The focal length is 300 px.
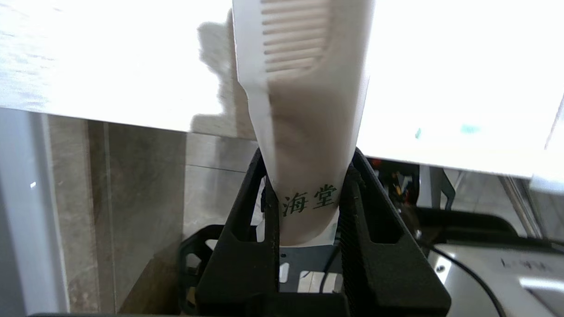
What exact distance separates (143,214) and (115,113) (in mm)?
652

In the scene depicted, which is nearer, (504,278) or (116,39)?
(116,39)

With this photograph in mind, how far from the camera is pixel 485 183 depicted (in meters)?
1.176

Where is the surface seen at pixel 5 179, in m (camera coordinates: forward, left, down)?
(0.492, 0.455, 0.034)

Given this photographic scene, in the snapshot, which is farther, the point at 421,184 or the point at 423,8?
the point at 421,184

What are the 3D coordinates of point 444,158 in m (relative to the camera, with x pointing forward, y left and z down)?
(0.239, -0.130, 0.000)

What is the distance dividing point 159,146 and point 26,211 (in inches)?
14.66

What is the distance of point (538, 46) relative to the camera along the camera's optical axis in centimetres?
21.4

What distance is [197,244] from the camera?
14.14 inches

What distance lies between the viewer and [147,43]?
213 millimetres

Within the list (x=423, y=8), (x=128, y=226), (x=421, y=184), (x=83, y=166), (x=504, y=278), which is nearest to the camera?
(x=423, y=8)

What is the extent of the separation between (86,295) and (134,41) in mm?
613

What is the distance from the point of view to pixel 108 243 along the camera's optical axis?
63.0cm

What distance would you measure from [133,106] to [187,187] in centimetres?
102.3

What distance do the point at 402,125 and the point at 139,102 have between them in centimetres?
19.9

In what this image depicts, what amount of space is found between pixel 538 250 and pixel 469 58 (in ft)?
1.049

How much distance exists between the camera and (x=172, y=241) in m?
1.136

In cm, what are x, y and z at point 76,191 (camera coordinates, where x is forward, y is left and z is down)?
(52.5, 36.0, 5.8)

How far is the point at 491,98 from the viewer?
0.226 meters

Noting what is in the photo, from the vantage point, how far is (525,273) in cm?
33.8

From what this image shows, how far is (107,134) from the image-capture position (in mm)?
564

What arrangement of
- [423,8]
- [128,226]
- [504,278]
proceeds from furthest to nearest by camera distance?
1. [128,226]
2. [504,278]
3. [423,8]
